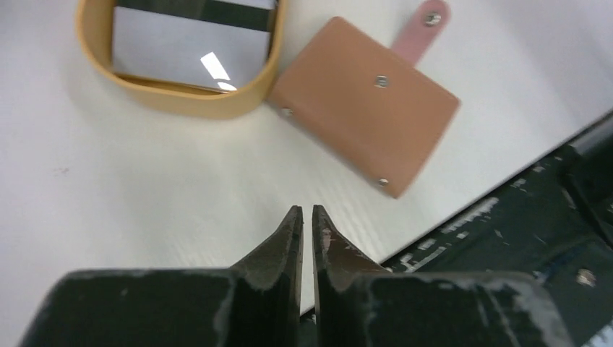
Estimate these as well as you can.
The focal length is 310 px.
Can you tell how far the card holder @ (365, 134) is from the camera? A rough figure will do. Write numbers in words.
one hundred ninety-three millimetres

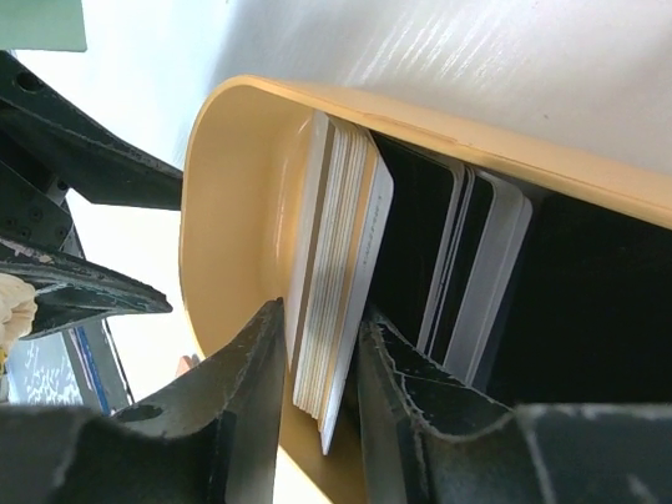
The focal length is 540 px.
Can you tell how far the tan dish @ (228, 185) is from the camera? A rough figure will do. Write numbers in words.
one hundred ninety-two millimetres

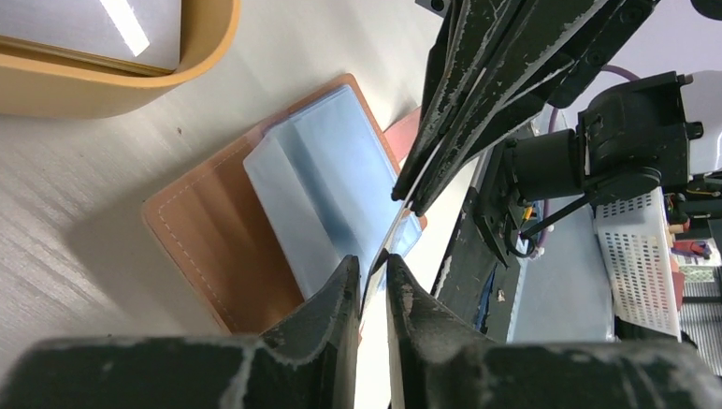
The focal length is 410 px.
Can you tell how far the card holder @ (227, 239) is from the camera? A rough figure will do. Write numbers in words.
one hundred forty-six millimetres

